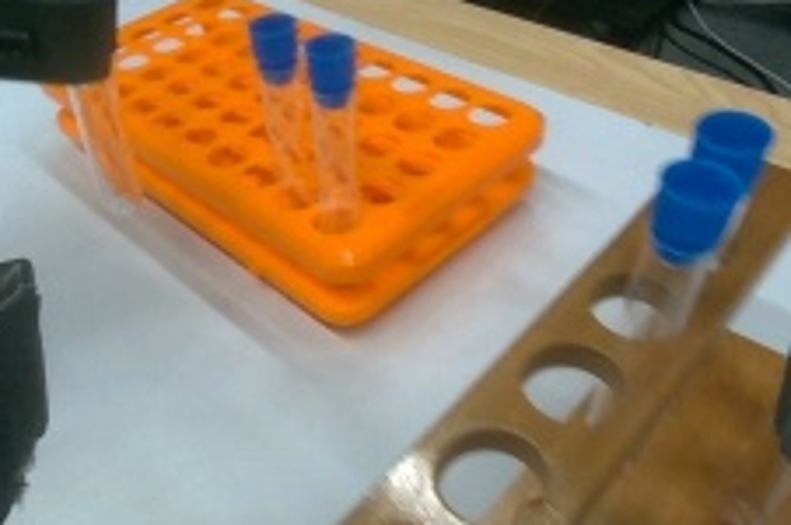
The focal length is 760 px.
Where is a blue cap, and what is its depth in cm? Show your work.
Pixel: (701, 190)
Edge pixels: (667, 261), (712, 162)
Size in pixels = √((712 - 667)² + (261 - 162)²) = 109 px
Physical size ≈ 2.2 cm
Distance from the camera = focal length · physical size / size in pixels = 760 · 2.2 / 109 = 15.3 cm
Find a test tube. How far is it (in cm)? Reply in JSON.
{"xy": [330, 47], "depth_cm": 23.3}
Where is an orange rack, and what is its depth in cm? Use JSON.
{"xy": [449, 134], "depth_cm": 31.8}
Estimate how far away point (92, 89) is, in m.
0.209
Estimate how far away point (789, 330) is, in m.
0.280
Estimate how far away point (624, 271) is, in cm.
19.4
